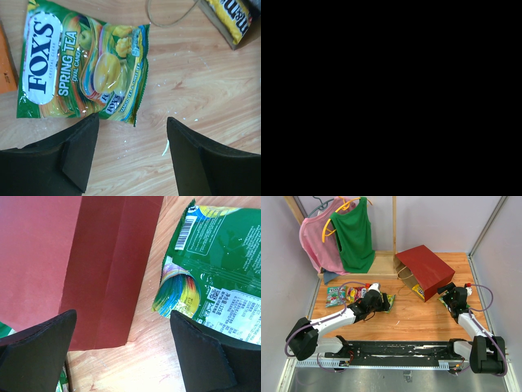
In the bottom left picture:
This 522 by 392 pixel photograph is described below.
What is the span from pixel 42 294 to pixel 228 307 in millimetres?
191

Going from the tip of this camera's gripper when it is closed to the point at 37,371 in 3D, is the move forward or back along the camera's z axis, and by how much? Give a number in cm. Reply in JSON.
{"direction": "back", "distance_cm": 6.2}

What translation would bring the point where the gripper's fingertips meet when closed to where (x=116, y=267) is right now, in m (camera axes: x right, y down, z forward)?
(-0.010, -0.051, 0.049)

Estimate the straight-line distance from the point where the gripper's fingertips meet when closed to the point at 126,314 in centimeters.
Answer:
9.0

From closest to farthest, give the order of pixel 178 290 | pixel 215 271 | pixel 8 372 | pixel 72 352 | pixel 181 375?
pixel 8 372 < pixel 215 271 < pixel 178 290 < pixel 181 375 < pixel 72 352

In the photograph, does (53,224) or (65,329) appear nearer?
(65,329)

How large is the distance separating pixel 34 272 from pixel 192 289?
17.5cm

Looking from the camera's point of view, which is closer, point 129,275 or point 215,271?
point 215,271

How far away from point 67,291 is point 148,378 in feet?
0.564

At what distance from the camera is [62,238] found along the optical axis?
6.28 inches

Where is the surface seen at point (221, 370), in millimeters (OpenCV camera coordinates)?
(40, 34, 68)

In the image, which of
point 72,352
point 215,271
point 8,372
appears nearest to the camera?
point 8,372

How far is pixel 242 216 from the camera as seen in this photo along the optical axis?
139mm

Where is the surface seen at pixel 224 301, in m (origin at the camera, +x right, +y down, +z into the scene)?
(0.087, 0.008, 0.142)

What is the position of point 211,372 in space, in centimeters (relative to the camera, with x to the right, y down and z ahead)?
(4.0, 3.9, 7.6)

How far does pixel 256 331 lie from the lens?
0.446 ft

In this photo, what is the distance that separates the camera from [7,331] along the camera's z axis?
0.551 metres

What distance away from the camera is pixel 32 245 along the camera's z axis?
181 millimetres

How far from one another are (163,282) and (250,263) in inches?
3.27

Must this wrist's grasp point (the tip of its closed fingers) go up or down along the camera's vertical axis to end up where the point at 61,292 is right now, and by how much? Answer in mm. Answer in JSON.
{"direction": "up", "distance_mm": 20}

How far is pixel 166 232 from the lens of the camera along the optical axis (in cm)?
21.1

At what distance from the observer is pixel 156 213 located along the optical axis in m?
0.212

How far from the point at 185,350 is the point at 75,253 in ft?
0.435

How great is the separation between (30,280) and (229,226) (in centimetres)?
21.8

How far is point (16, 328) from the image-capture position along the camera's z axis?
0.204m

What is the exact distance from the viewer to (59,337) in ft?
0.370
